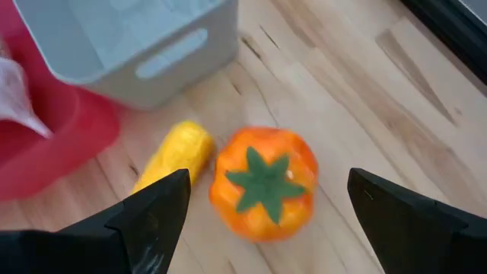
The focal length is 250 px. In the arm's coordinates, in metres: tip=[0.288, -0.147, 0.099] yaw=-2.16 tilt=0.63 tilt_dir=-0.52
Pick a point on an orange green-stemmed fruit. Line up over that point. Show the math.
Orange green-stemmed fruit: pixel (265, 183)
Going straight down, the gripper lands at: (268, 188)
Gap right in the image ≈ -0.002 m
Gap up in the image ≈ 0.003 m
Image right, in the arm's axes = (cos(yaw), sin(yaw)) = (cos(-2.16), sin(-2.16)) = (-0.556, -0.831)
Image up, in the arm's axes = (-sin(yaw), cos(yaw)) = (0.831, -0.556)
Move = gap right × image right + gap up × image up = -0.002 × (-0.556, -0.831) + 0.003 × (0.831, -0.556) = (0.004, 0.000) m
New position = tip + move = (0.288, -0.147) + (0.004, 0.000) = (0.292, -0.147) m
Distance to move = √(0.004² + 0.000²) = 0.004 m
Lined up before the move (within 0.02 m)? 0.004 < 0.02, so yes
